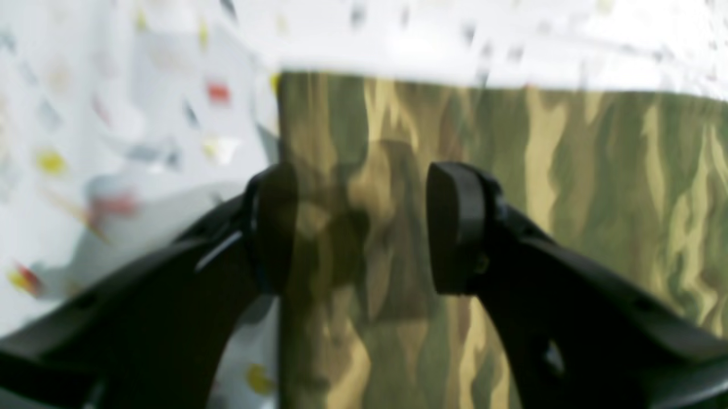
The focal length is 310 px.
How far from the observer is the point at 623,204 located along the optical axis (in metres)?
0.147

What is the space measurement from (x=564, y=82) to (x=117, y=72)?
0.184 m

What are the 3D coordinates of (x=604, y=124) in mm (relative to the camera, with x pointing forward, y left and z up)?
(146, -112, 39)

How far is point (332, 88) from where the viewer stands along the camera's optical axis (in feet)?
0.409

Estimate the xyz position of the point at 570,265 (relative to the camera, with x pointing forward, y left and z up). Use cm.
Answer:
(6.2, -4.0, -1.2)

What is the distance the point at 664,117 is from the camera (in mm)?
151

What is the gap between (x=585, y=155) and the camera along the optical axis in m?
0.143

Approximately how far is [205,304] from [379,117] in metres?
0.092

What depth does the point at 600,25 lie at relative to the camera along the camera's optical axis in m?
0.146

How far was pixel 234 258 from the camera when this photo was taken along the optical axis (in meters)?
0.078

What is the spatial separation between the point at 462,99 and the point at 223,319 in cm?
12.1

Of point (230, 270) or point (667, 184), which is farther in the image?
point (667, 184)

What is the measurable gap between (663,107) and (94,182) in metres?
0.251

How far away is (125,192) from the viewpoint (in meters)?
0.110

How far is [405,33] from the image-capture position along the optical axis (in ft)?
0.426

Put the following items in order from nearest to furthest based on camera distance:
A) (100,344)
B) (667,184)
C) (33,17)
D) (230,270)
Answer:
(100,344)
(230,270)
(33,17)
(667,184)

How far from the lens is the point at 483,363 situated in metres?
0.131

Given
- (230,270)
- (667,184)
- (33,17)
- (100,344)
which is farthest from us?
(667,184)

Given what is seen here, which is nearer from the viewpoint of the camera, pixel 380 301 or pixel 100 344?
pixel 100 344

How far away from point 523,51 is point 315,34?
0.093 m

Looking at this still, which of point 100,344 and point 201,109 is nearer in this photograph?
point 100,344

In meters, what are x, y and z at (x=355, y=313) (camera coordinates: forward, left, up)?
(0.124, 0.006, -0.043)

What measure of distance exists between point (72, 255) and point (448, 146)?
14.5 cm
